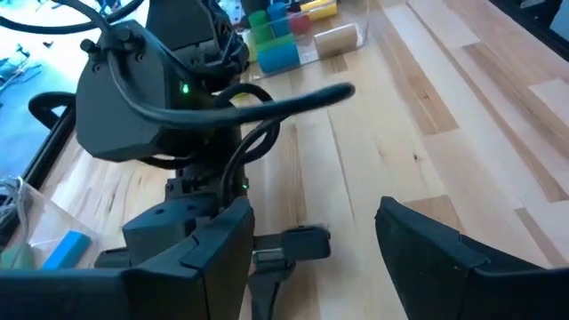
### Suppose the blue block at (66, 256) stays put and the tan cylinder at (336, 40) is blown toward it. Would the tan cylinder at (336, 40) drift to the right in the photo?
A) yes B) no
B

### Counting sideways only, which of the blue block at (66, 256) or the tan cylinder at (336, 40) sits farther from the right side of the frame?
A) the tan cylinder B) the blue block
B

